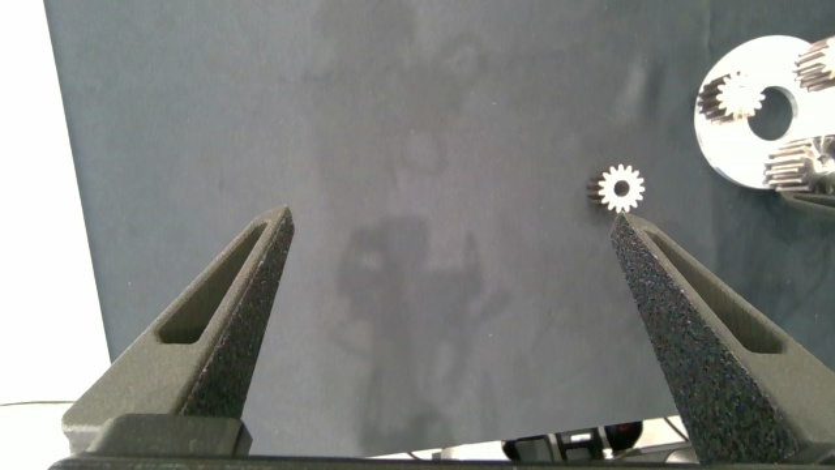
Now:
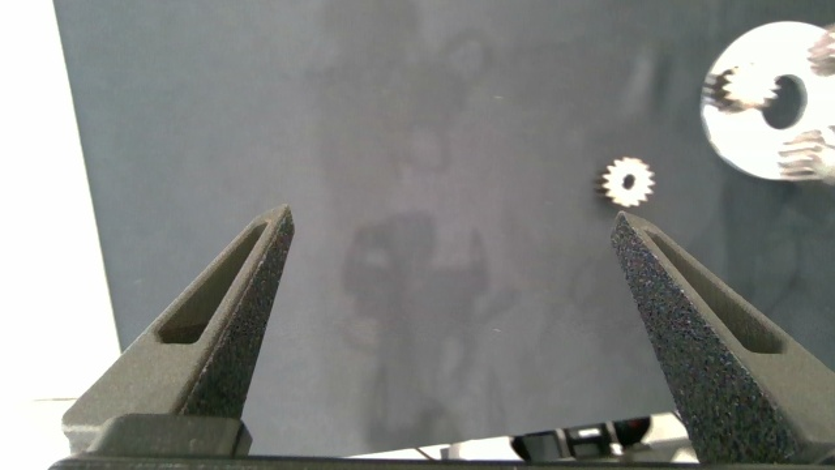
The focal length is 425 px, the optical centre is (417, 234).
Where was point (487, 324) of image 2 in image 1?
[481, 328]
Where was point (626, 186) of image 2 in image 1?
[619, 192]
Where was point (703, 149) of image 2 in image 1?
[695, 158]
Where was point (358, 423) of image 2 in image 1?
[351, 427]
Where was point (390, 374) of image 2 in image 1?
[384, 378]
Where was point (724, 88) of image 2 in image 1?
[717, 98]
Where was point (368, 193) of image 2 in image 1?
[364, 197]
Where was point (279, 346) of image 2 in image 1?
[273, 350]
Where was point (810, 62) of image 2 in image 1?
[798, 74]
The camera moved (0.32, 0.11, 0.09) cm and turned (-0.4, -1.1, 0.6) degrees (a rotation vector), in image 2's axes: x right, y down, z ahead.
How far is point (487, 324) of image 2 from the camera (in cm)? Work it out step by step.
Match in image 1: (481, 328)
Lens distortion: small
Without the rotation = (481, 328) rotated by (0.4, 1.1, -0.6) degrees = (490, 324)
Disparity in x = 490 - 487 = 3 px, too small to triangulate
Depth by eye ≈ 40.3 cm
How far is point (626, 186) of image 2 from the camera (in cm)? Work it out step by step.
Match in image 1: (619, 192)
Lens distortion: small
Without the rotation = (619, 192) rotated by (0.4, 1.1, -0.6) degrees = (629, 186)
Disparity in x = 629 - 626 = 3 px, too small to triangulate
Depth by eye ≈ 37.8 cm
